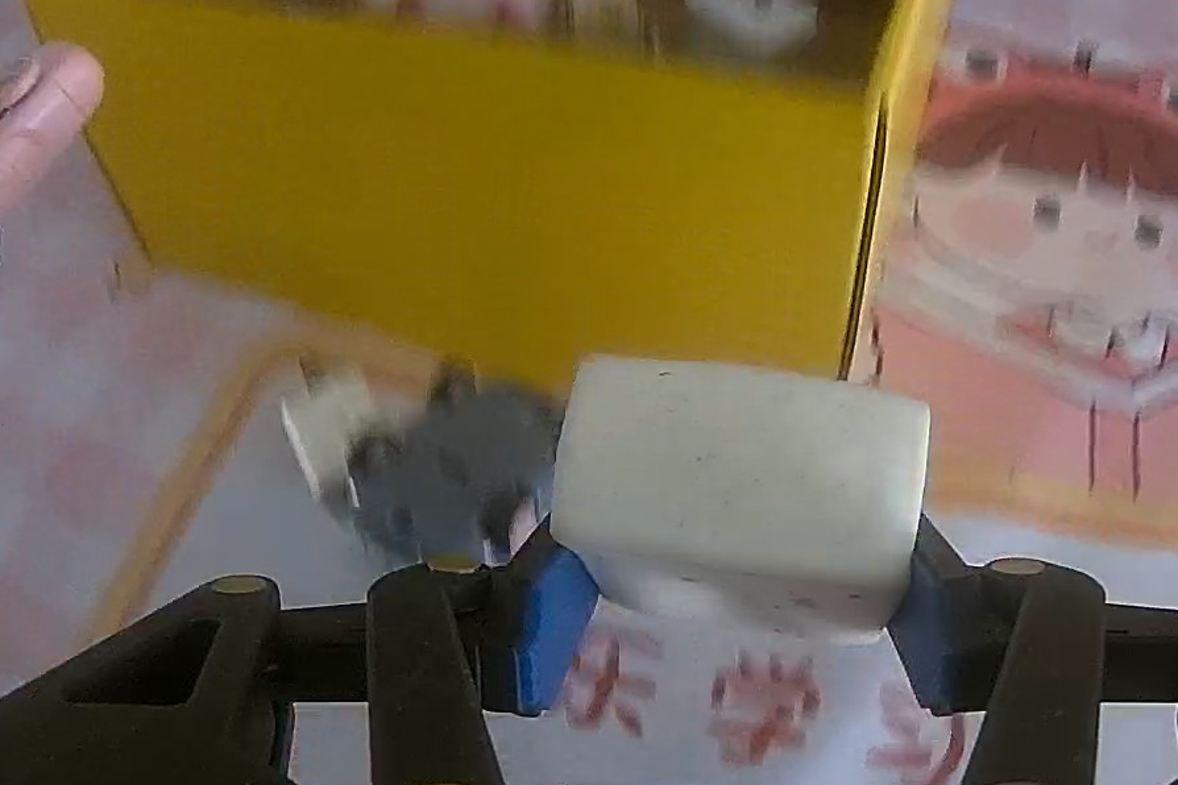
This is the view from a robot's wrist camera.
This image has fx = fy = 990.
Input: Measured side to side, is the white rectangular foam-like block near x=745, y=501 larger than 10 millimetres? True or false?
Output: True.
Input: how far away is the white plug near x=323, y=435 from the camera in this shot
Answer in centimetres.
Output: About 22.9 centimetres.
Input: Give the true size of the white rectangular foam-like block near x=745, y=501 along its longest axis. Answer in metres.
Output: About 0.046 metres.
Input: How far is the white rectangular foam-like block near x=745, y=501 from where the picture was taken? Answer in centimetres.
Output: About 11.8 centimetres.
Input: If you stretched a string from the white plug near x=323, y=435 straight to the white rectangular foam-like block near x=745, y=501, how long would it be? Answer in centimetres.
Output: About 15.2 centimetres.
